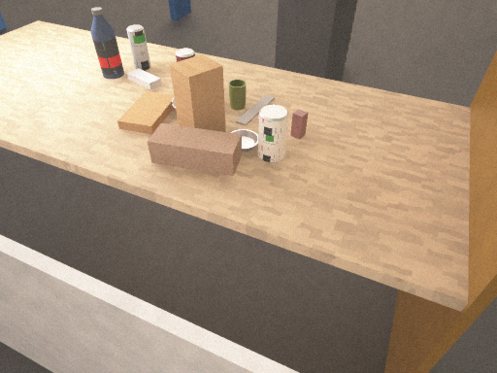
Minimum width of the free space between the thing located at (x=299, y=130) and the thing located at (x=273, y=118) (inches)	2.5
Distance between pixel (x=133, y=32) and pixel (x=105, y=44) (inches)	3.7
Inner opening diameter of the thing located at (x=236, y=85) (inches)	1.7
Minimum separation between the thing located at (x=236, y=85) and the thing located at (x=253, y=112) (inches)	0.7
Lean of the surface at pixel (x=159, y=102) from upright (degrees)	90
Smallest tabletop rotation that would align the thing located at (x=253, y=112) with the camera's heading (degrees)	30
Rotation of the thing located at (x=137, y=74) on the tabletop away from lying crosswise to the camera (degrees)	39
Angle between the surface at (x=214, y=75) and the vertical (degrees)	1
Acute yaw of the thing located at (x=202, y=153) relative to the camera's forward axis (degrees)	77
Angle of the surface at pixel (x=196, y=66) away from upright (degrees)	90
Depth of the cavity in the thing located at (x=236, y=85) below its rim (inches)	2.7
